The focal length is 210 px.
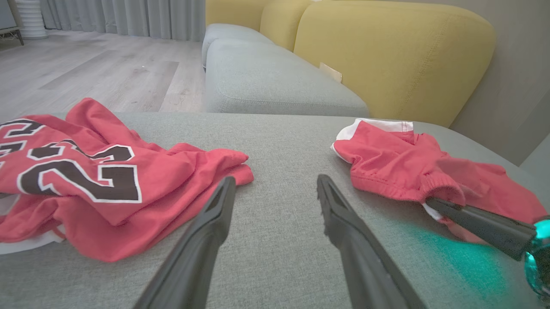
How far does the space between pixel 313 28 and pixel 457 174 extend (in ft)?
4.31

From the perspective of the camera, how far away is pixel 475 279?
0.661 feet

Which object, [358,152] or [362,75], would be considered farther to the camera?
[362,75]

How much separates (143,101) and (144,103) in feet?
0.09

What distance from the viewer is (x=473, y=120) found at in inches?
29.13

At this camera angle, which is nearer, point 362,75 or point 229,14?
point 362,75

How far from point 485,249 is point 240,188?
0.29m

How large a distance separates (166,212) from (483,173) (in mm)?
366

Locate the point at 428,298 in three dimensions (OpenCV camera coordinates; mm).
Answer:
(138, 121, 181)

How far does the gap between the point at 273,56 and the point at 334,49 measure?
1.021 ft

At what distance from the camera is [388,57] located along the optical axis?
0.73 meters

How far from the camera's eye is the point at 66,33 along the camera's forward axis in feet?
8.14

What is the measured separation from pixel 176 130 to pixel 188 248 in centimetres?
29.6

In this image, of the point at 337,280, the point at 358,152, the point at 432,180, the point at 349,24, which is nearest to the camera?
the point at 337,280

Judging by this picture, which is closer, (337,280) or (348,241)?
(348,241)

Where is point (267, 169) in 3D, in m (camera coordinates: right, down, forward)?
(-0.009, 0.007, 0.271)

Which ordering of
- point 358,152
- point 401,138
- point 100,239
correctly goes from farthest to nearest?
point 401,138 > point 358,152 > point 100,239

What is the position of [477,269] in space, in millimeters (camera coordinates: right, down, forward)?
(214, 112, 210)

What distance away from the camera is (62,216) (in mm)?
132

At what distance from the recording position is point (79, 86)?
4.183ft

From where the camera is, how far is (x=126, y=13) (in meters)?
2.72

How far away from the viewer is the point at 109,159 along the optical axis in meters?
0.19

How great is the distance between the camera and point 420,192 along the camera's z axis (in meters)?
0.21
